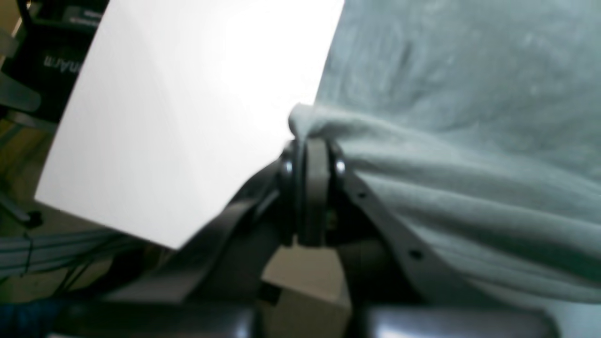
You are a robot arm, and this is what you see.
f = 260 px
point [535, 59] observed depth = 196 mm
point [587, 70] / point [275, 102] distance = 241 mm
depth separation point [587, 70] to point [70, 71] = 650 mm
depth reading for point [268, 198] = 86 mm
